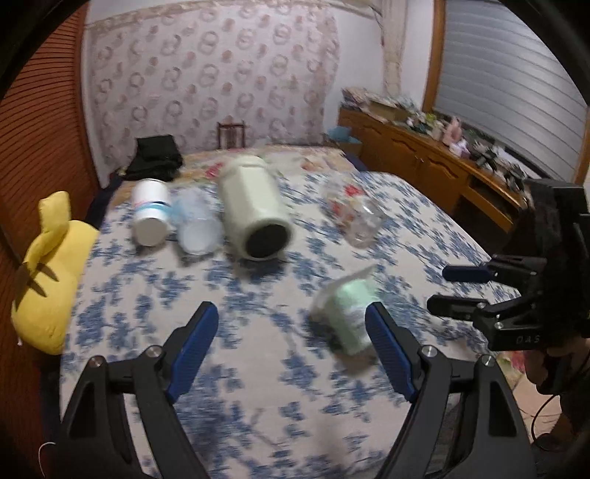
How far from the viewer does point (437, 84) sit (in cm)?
127.3

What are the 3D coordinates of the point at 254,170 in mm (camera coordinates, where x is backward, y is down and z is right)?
(-282, -98, -50)

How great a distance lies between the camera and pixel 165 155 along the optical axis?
3.111ft

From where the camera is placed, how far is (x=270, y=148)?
1.362m

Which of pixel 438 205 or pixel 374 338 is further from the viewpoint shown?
pixel 438 205

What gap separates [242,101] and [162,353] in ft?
6.812

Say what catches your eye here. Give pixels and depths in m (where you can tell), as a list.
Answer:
- printed clear glass [357, 214]
- mint-green cup [348, 317]: 0.175 m
- white bottle [151, 213]: 0.247 m
- blue-flowered bedspread [258, 368]: 0.174 m
- large cream tumbler [254, 210]: 0.232 m
- clear plastic cup [195, 224]

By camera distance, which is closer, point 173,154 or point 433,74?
point 173,154

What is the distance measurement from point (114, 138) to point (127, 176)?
1056 millimetres

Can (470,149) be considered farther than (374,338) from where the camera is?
Yes

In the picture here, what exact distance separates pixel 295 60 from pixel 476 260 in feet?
6.775

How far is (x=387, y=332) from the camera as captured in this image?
8.7cm

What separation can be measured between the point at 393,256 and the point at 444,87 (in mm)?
1972

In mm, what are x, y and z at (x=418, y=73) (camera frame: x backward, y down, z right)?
(-1327, -1506, 1096)

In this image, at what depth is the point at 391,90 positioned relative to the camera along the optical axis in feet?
5.203

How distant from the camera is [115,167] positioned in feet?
4.976

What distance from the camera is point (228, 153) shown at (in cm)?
127.7

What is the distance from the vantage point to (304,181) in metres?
0.446
